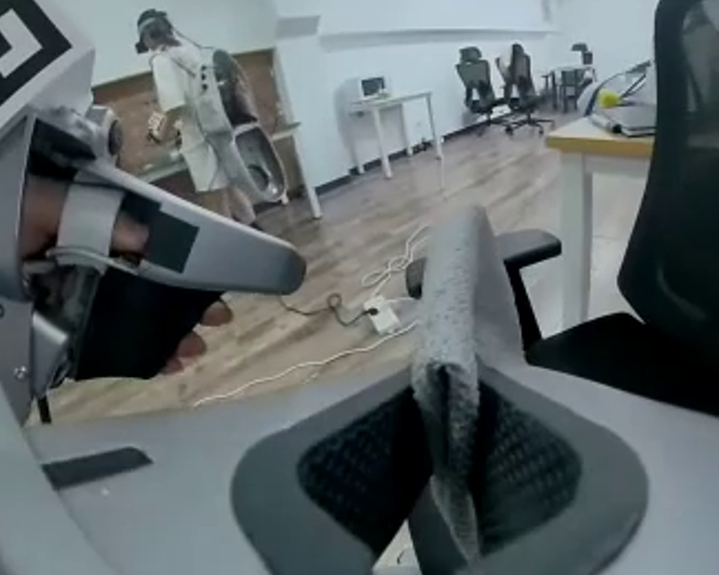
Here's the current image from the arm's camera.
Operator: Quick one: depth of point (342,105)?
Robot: That's 302.1 cm.
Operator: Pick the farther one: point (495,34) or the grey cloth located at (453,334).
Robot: Point (495,34) is further away.
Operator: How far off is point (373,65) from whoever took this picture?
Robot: 299.4 cm from the camera.
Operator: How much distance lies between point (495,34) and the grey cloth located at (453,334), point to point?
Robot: I get 518.5 cm.
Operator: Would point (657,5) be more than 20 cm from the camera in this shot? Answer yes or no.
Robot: Yes
